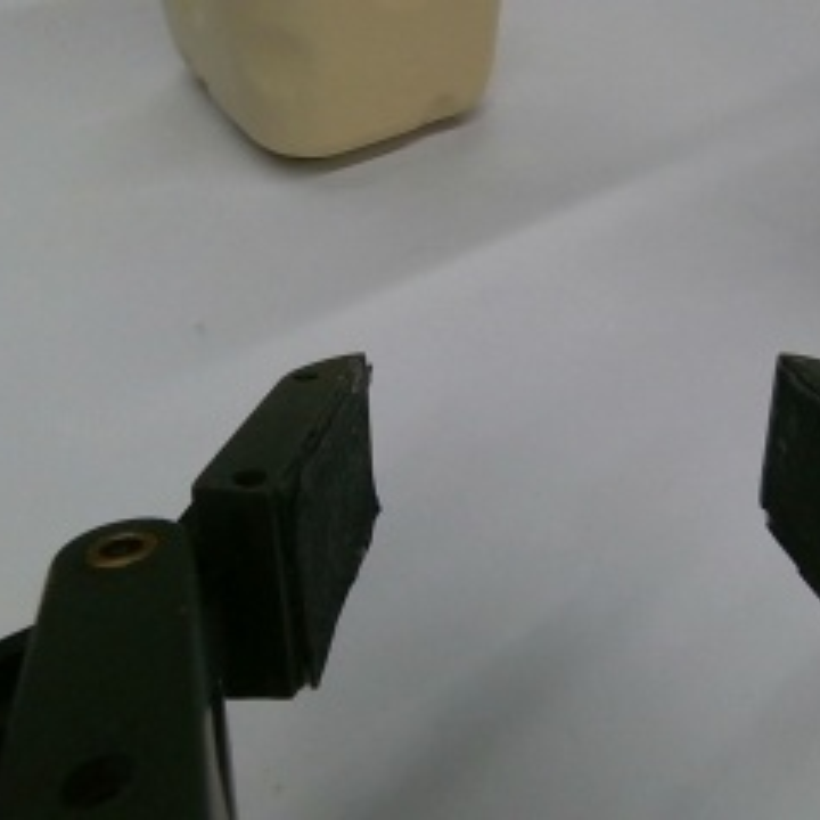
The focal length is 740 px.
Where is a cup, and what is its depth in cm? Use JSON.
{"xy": [336, 66], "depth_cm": 19.1}
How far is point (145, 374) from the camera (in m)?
0.167
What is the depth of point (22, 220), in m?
0.190
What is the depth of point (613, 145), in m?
0.243
